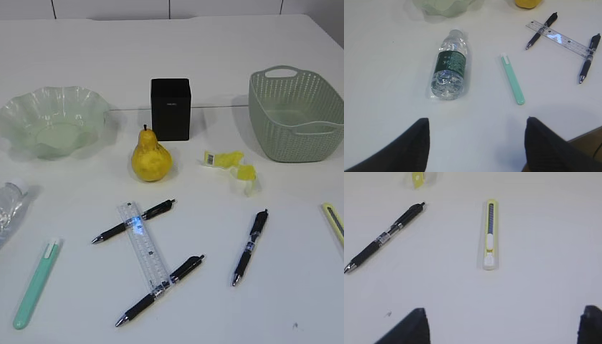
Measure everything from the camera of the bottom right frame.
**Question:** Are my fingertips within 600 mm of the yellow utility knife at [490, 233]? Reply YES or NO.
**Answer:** YES

